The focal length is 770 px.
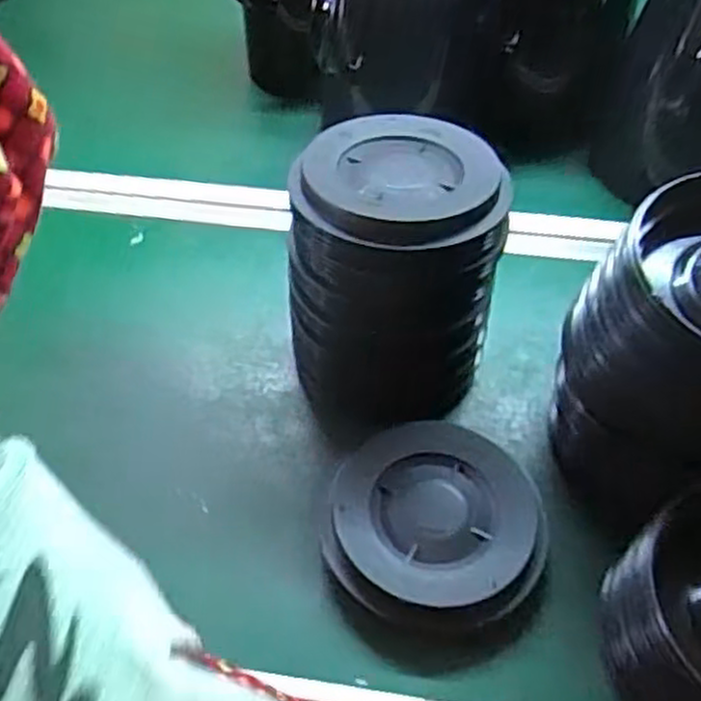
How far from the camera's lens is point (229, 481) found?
1.516ft

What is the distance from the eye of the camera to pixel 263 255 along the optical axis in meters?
0.58

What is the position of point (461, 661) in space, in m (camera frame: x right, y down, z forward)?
(0.056, 0.158, 0.395)

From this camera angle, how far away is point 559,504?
0.46 metres

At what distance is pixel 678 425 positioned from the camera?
401 mm

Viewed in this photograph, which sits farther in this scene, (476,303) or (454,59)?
(454,59)

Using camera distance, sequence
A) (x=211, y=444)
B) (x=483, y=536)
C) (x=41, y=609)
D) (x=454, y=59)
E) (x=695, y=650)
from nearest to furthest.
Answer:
(x=41, y=609)
(x=695, y=650)
(x=483, y=536)
(x=211, y=444)
(x=454, y=59)

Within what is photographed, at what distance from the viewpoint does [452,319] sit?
1.436 ft

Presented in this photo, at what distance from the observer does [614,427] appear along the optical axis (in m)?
0.42

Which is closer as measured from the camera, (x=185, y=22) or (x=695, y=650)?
(x=695, y=650)

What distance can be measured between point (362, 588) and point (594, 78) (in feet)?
1.44

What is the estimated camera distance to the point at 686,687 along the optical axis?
0.37 meters

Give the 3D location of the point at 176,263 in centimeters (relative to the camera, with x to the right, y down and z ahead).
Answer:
(-13.2, -6.6, 57.7)

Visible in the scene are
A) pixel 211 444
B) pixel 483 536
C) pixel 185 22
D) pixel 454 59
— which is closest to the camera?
pixel 483 536

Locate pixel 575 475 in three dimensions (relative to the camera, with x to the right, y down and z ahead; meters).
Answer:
(0.132, 0.074, 0.456)

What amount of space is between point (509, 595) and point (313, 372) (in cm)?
17.7

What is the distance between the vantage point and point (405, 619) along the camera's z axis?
1.296 feet

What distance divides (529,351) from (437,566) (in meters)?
0.18

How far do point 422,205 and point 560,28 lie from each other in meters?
0.34

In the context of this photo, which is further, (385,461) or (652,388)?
(385,461)

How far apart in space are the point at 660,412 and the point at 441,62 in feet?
1.26

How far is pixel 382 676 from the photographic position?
0.39 m

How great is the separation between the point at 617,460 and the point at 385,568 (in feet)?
0.46
